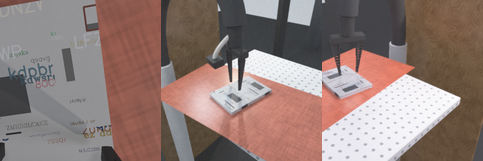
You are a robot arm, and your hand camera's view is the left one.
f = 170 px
What distance separates the book at pixel (36, 82) from the spot at pixel (147, 157), in millimetres?
Roughly 101 mm.
In this photo, does the book at pixel (36, 82) lie less than 50 mm from the point the shot was taken from? Return a boolean.
false
Is the spot at pixel (131, 82) more distant from the camera than 60 mm? Return a boolean.
true
Distance of the spot at pixel (135, 135) from the lens, in millimetres?
About 133 mm.
Now find how far the spot at pixel (156, 27) is from the spot at pixel (135, 135). I need it in millimetres.
Looks like 78 mm.
